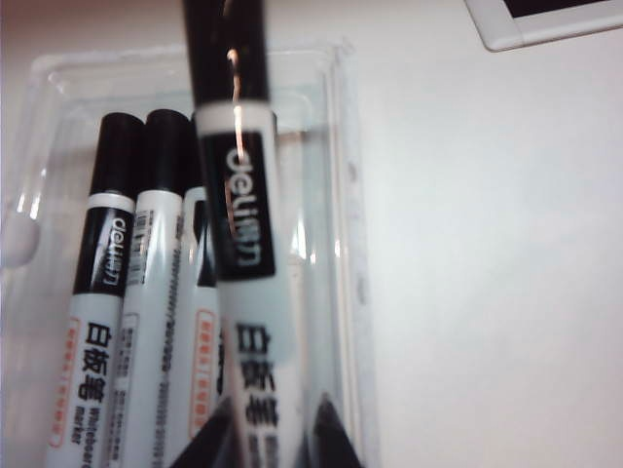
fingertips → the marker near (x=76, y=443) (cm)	6.0
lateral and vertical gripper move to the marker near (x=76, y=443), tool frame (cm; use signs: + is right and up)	[-5.4, -2.4]
